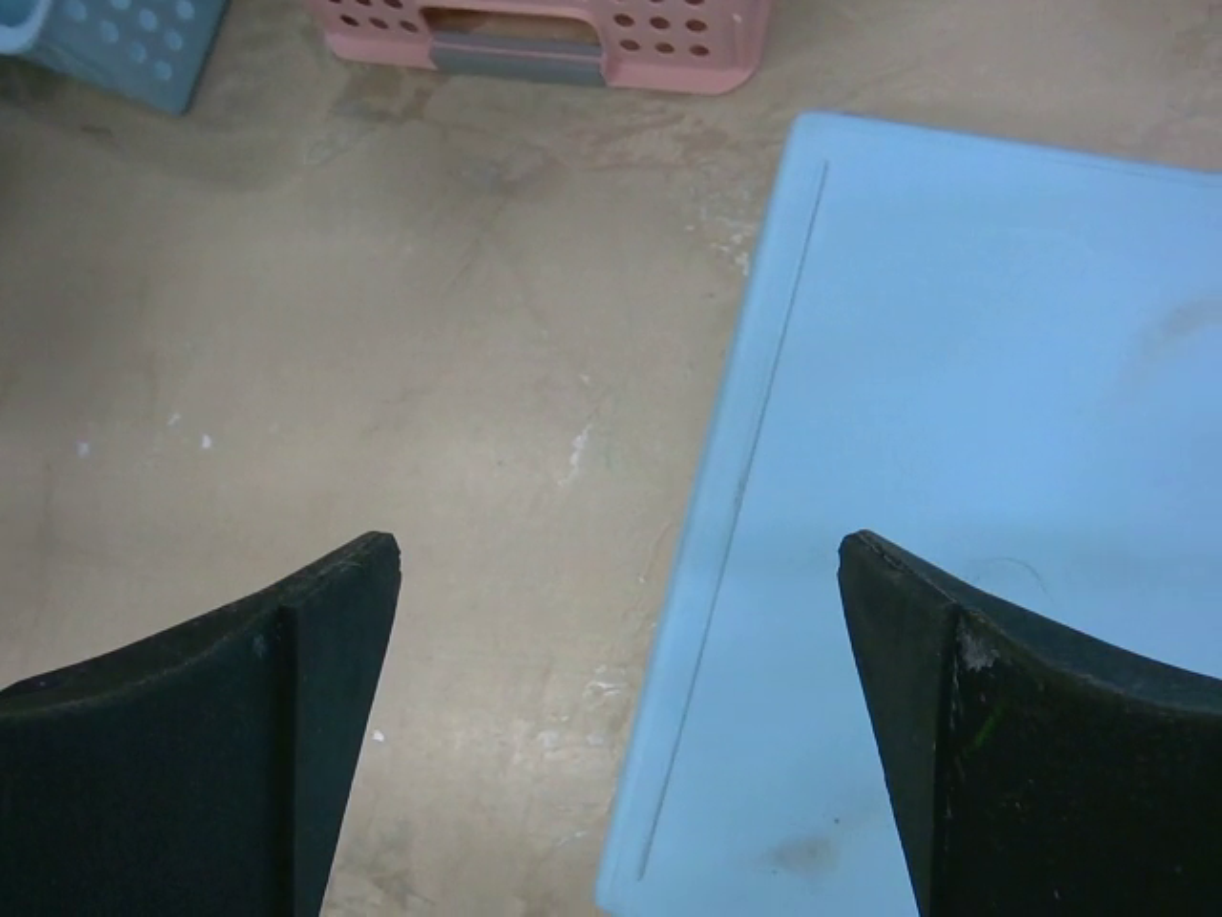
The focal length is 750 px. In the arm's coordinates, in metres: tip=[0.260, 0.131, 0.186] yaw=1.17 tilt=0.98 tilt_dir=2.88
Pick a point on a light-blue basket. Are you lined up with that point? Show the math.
Light-blue basket: at (142, 48)
Spot straight below the gripper: (679, 538)
Offset right in the image ≈ -0.243 m
Offset up in the image ≈ 0.216 m
Image right, in the arm's axes = (cos(yaw), sin(yaw)) = (cos(1.17), sin(1.17)) = (0.390, 0.921)
Image up, in the arm's axes = (-sin(yaw), cos(yaw)) = (-0.921, 0.390)
Move = offset right × image right + offset up × image up = -0.243 × (0.390, 0.921) + 0.216 × (-0.921, 0.390) = (-0.294, -0.140) m
New position = tip + move = (0.260, 0.131) + (-0.294, -0.140) = (-0.034, -0.009) m
Length of the move = √((-0.294)² + (-0.140)²) = 0.326 m
Lined up (within 0.02 m)? 0.326 ≥ 0.02, so no
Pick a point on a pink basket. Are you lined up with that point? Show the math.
Pink basket: at (680, 46)
Spot straight below the gripper: (679, 538)
Offset right in the image ≈ -0.004 m
Offset up in the image ≈ 0.200 m
Image right, in the arm's axes = (cos(yaw), sin(yaw)) = (cos(1.17), sin(1.17)) = (0.390, 0.921)
Image up, in the arm's axes = (-sin(yaw), cos(yaw)) = (-0.921, 0.390)
Move = offset right × image right + offset up × image up = -0.004 × (0.390, 0.921) + 0.200 × (-0.921, 0.390) = (-0.186, 0.074) m
New position = tip + move = (0.260, 0.131) + (-0.186, 0.074) = (0.074, 0.205) m
Length of the move = √((-0.186)² + 0.074²) = 0.200 m
Lined up (within 0.02 m)? 0.200 ≥ 0.02, so no
